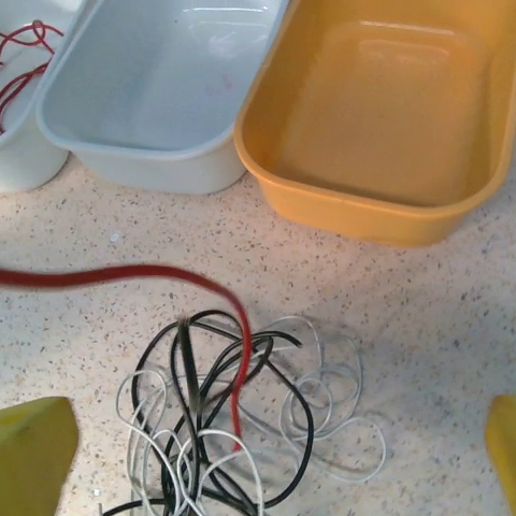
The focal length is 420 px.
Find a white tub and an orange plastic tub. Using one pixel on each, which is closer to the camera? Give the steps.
White tub: pixel (142, 97), depth ≈ 38.4 cm
Orange plastic tub: pixel (376, 124), depth ≈ 33.3 cm
Comparison: 33.3 < 38.4
Closer to the camera: orange plastic tub
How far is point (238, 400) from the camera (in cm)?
25.8
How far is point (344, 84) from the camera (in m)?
0.35
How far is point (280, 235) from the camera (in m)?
0.30
